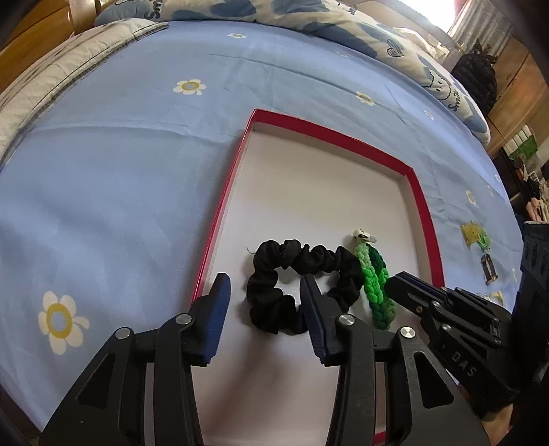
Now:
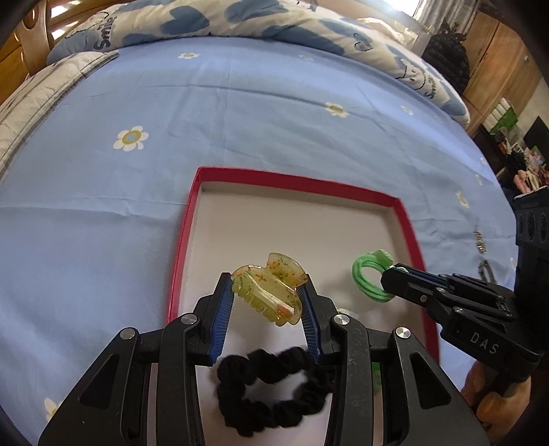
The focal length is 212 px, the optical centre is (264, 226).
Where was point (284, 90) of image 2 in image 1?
[322, 76]
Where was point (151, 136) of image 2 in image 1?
[208, 87]
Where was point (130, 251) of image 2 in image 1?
[185, 161]
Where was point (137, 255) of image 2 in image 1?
[192, 164]
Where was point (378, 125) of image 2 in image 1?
[401, 119]
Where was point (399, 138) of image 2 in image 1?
[418, 133]
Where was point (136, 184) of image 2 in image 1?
[195, 116]
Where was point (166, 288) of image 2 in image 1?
[215, 190]
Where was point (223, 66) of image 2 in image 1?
[269, 48]
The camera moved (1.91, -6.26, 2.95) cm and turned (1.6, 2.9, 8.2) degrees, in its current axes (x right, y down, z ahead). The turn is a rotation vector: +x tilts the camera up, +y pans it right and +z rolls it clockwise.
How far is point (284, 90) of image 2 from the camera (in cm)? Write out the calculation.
In image 1: (322, 76)
Lens distortion: too large to triangulate
Estimated depth: about 30.7 cm
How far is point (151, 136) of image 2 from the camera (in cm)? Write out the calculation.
In image 1: (208, 87)
Lens distortion: too large to triangulate
Estimated depth: about 20.7 cm
